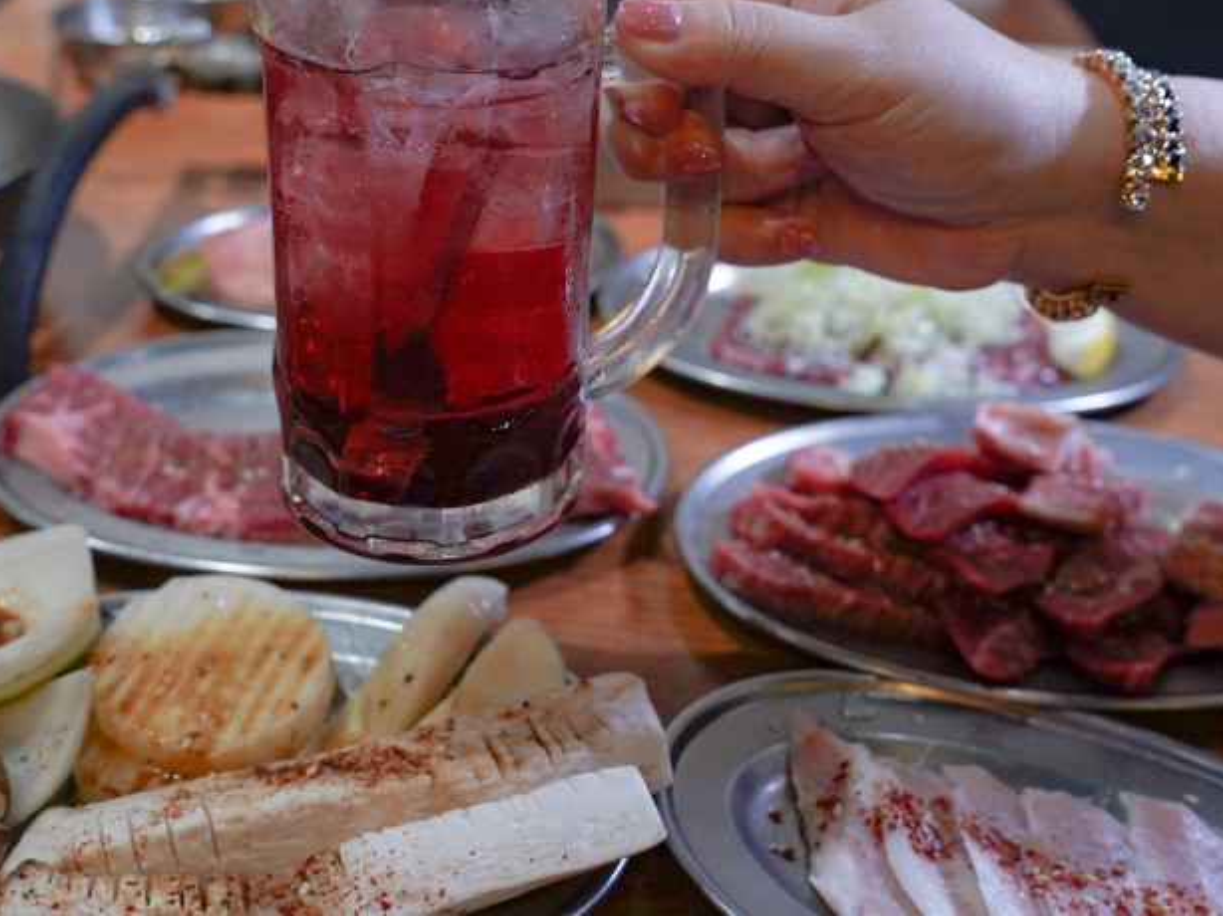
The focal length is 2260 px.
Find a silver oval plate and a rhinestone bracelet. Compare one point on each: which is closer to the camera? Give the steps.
Silver oval plate: pixel (1176, 486), depth ≈ 69.3 cm
Rhinestone bracelet: pixel (1136, 164), depth ≈ 62.3 cm
Depths: 62.3 < 69.3
Answer: rhinestone bracelet
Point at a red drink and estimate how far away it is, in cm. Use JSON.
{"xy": [445, 222], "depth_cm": 48.2}
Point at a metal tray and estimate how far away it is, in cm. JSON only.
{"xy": [345, 650], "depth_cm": 59.5}
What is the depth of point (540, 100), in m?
0.482
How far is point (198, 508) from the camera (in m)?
0.652
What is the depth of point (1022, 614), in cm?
60.8
